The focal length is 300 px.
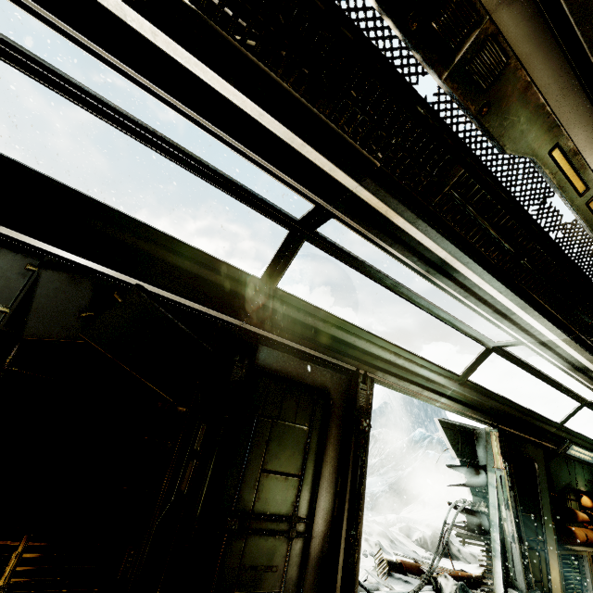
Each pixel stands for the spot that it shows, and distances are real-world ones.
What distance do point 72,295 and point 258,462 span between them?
7.71 feet

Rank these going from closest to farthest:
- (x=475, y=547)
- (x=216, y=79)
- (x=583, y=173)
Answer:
1. (x=216, y=79)
2. (x=583, y=173)
3. (x=475, y=547)

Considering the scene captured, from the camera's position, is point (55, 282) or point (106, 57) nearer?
point (106, 57)

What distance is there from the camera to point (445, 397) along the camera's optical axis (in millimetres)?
4777

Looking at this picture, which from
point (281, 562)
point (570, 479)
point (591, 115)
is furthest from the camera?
point (570, 479)

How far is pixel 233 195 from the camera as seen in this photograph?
2637 mm

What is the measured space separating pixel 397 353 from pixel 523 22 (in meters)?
3.32

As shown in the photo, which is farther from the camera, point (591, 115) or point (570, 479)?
point (570, 479)

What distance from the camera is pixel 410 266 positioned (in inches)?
122

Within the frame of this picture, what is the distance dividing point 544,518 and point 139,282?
26.4ft

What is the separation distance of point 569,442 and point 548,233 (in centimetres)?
654

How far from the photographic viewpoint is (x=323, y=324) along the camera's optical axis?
3525mm

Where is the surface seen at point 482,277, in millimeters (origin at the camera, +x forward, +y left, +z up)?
(3016, -1889, 193)

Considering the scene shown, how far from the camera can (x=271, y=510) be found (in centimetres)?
300

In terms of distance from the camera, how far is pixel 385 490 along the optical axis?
17219mm

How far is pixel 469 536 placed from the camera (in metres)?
5.20

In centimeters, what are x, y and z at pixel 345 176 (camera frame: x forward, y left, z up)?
(225, -37, 91)

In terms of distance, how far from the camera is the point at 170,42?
5.48ft

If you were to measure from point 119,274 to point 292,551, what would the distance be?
3.22 meters

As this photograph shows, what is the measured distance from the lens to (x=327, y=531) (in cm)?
324

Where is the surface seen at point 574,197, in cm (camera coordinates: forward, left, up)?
(259, -242, 86)

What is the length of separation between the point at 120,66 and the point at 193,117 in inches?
18.6

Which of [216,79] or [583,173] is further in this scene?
[583,173]
